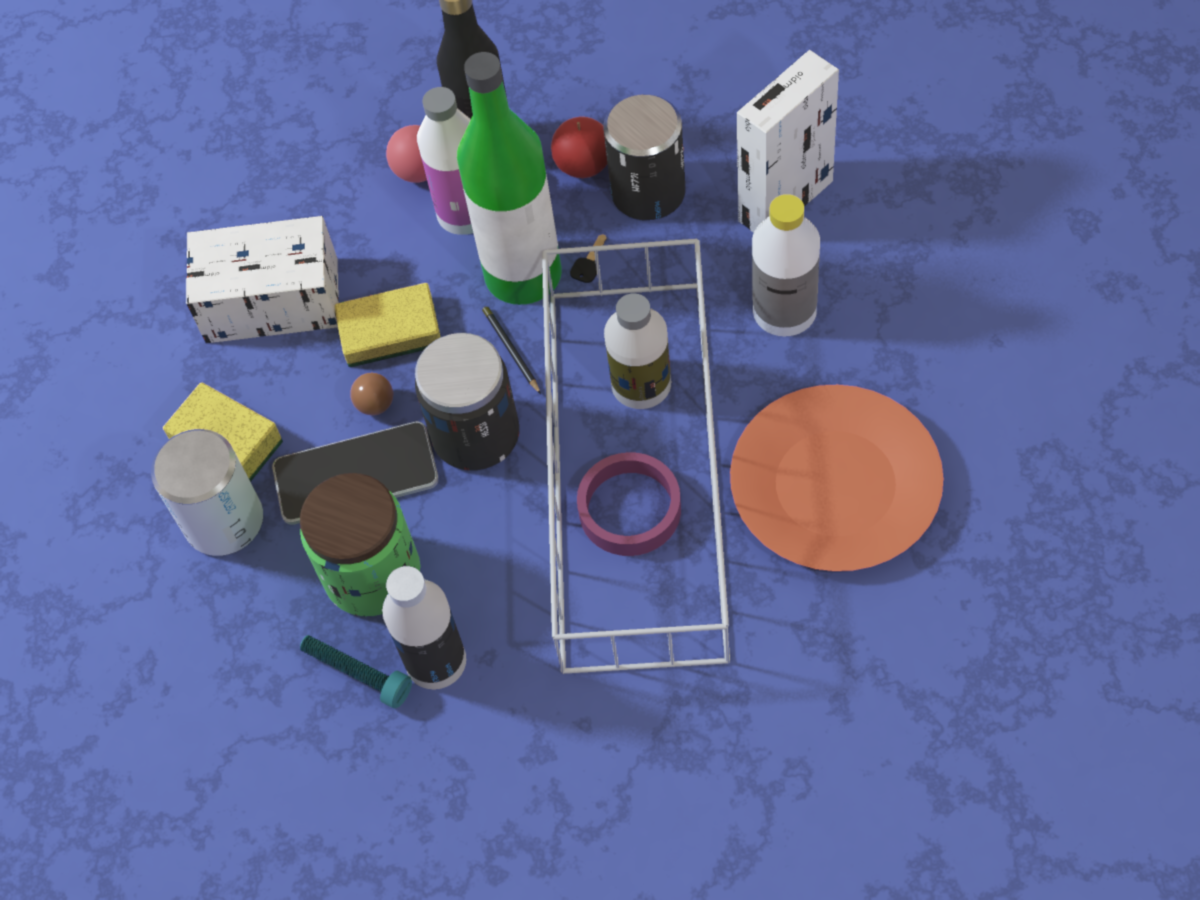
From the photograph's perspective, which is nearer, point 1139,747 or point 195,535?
point 1139,747

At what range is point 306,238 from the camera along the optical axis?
5.735 feet

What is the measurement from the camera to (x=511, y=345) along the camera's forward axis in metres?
1.75

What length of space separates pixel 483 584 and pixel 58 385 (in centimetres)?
47.5

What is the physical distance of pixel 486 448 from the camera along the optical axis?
5.435ft

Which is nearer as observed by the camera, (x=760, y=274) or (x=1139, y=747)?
(x=1139, y=747)

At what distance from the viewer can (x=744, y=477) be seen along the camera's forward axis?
165.1cm

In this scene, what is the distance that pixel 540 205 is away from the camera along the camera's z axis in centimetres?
166.7

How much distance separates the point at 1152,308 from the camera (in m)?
1.72

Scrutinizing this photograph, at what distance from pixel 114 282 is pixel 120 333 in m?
0.06

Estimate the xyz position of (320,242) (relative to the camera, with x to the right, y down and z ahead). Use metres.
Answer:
(-0.264, -0.196, 1.744)

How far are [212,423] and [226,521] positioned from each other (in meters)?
0.12

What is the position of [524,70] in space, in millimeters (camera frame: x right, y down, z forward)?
(-79, -395, 1921)

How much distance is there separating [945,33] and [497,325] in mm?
568

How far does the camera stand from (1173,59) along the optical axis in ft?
6.11

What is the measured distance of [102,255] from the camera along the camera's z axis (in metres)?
1.84
